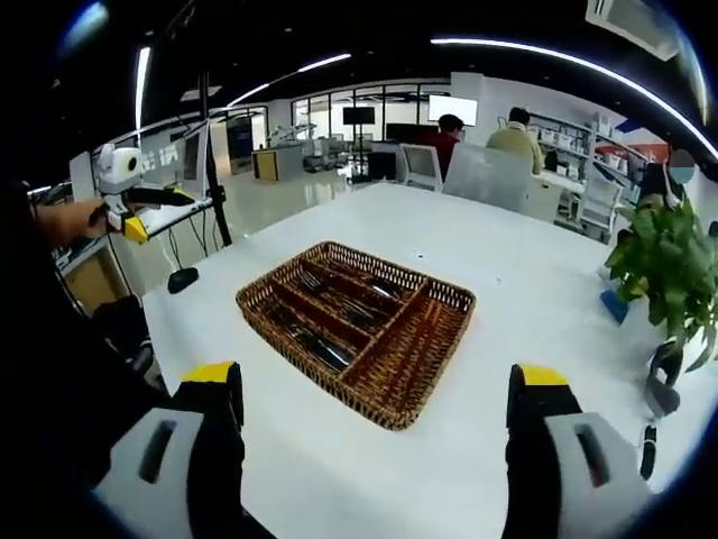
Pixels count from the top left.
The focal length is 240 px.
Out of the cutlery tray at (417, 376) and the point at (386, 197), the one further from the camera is the point at (386, 197).
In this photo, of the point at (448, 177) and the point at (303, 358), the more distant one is the point at (448, 177).
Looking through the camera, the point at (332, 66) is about 390 cm away.
